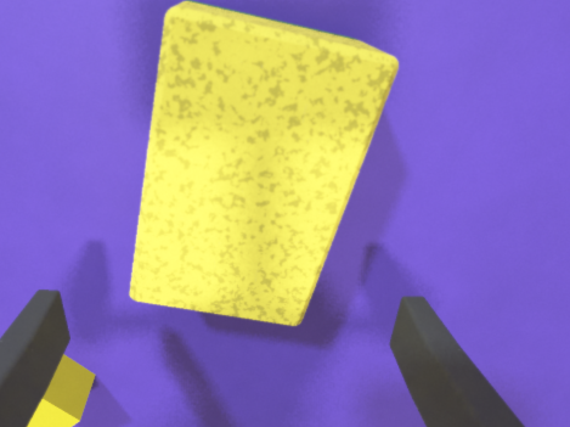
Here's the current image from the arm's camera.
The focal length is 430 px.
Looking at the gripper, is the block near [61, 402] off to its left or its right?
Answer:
Left
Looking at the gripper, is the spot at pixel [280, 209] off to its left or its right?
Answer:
Right
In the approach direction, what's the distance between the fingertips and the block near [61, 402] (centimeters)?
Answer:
2.1 cm
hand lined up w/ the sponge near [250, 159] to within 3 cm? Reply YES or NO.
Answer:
NO
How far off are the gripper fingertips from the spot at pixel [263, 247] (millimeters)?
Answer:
25 mm
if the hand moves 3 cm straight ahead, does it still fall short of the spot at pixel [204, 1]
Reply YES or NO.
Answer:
YES
